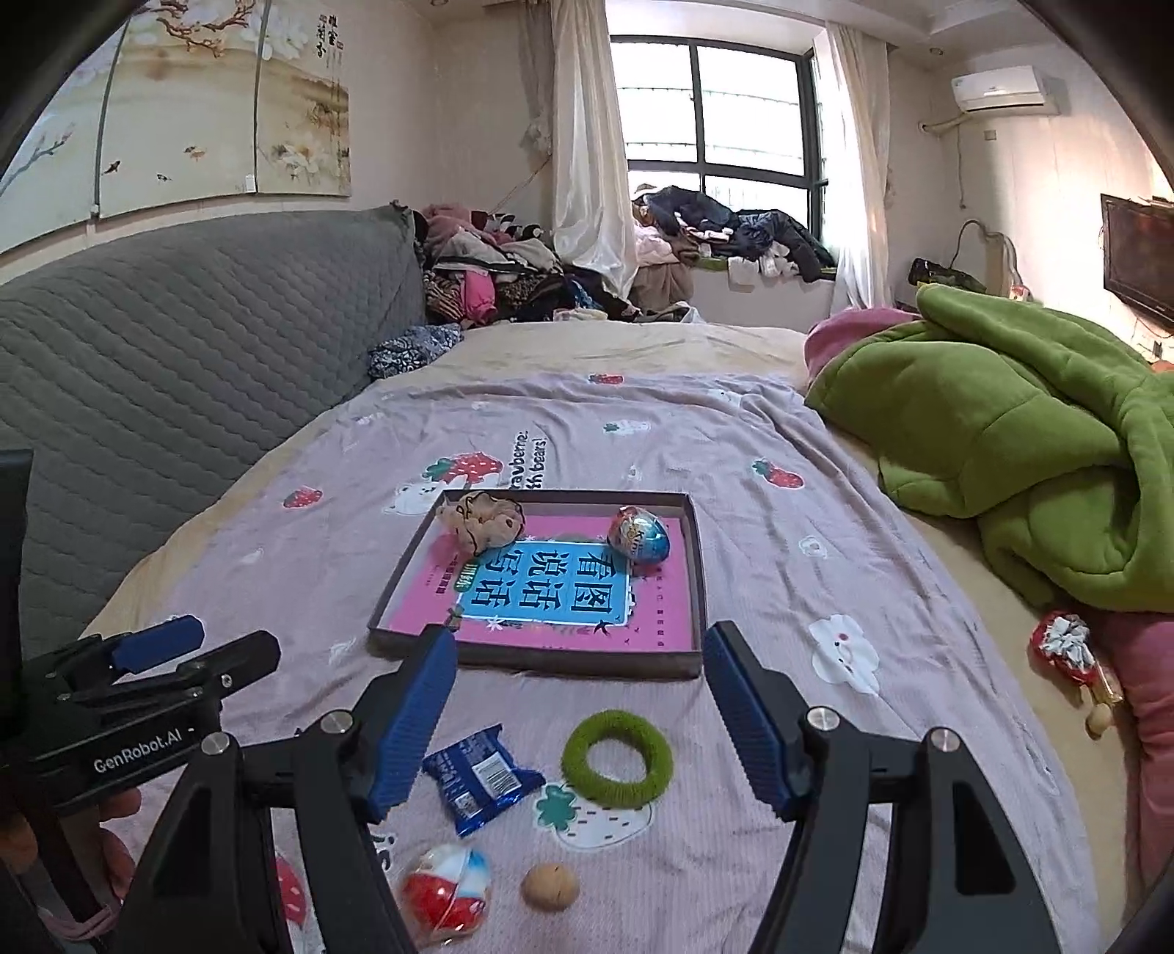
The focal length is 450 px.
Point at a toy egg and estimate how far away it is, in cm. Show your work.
Location: (637, 534)
Edge pixels: (615, 517), (667, 556)
Apparent size = √((667 - 615)² + (556 - 517)²) = 65 px
Actual size ≈ 6.6 cm
Distance from the camera = focal length · actual size / apparent size = 450 · 6.6 / 65 = 45.7 cm
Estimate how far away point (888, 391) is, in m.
0.58
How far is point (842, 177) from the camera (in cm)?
191.7
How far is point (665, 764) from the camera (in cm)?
26.8
